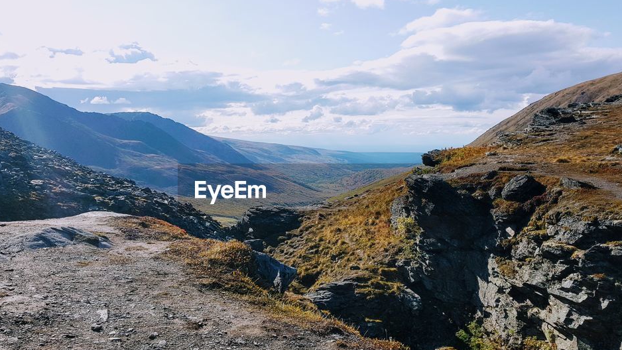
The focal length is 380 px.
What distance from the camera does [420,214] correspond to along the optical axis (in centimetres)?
3555

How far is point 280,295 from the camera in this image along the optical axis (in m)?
21.9

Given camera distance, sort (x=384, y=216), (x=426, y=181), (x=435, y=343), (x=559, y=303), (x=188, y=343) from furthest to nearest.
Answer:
1. (x=384, y=216)
2. (x=426, y=181)
3. (x=435, y=343)
4. (x=559, y=303)
5. (x=188, y=343)

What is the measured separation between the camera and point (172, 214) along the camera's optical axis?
59.2 meters

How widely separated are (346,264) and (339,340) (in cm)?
2211

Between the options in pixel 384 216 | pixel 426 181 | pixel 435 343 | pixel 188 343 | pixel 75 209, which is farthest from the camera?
pixel 75 209

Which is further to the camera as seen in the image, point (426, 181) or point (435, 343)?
point (426, 181)

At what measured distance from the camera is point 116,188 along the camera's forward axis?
6592cm

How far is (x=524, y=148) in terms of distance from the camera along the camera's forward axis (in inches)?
2108

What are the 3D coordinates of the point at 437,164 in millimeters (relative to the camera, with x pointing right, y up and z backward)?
(17979, 1448, -54711)

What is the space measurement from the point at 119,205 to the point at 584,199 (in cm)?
5595

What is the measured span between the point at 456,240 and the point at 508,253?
4.90m

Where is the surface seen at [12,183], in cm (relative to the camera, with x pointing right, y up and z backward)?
(-4420, -141, -5603)

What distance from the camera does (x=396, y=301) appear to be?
30340 mm

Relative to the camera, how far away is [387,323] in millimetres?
28964

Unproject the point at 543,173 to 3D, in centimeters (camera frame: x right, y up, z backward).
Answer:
(2096, 8, -3494)

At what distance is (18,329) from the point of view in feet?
45.1

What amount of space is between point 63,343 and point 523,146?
57621 mm

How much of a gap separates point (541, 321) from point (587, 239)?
6.03m

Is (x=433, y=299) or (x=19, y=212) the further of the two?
(x=19, y=212)

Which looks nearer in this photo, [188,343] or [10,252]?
[188,343]

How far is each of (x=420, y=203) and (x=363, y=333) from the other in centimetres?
1423

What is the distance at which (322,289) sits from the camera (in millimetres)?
30394
